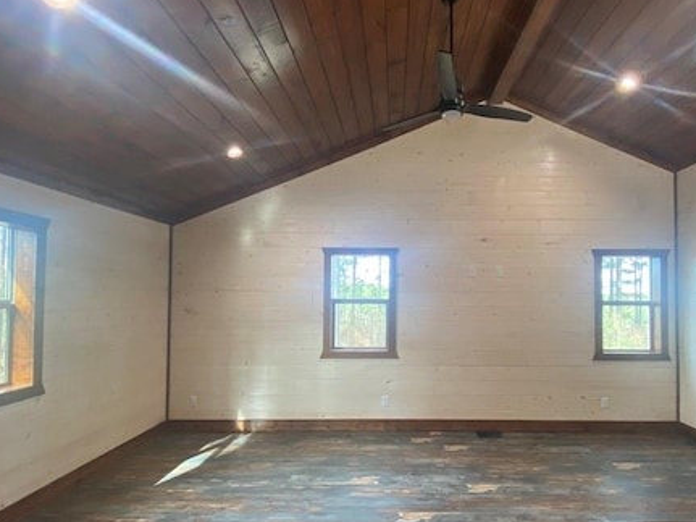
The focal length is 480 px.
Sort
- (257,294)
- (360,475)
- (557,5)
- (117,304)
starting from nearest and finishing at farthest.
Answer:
(557,5) → (360,475) → (117,304) → (257,294)

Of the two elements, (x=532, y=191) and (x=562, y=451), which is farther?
(x=532, y=191)

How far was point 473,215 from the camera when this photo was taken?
574cm

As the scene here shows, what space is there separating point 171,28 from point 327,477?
140 inches

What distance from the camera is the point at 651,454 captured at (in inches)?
178

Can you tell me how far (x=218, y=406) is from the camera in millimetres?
5880

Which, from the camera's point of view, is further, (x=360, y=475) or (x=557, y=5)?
(x=360, y=475)

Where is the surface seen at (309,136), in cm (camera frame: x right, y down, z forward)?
(-37, -124, 503)

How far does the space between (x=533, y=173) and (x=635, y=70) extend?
1880 millimetres

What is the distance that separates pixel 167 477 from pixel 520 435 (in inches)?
146

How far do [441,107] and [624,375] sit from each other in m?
4.04

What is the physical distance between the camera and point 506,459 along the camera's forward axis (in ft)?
14.8

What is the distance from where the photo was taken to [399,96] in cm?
469

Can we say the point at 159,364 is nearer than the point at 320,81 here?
No

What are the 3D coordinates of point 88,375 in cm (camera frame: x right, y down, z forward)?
(-231, 104, 453)

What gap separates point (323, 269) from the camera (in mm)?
5900

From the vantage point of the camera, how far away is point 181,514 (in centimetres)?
358

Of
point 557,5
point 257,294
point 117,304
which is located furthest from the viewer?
point 257,294

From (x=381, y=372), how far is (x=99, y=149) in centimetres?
364

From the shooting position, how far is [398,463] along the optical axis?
4541 mm

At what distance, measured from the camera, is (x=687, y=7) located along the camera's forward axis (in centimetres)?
295

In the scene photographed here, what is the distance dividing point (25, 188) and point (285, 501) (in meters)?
3.06

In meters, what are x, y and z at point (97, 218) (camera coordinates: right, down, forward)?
(-2.27, -0.37, 4.72)
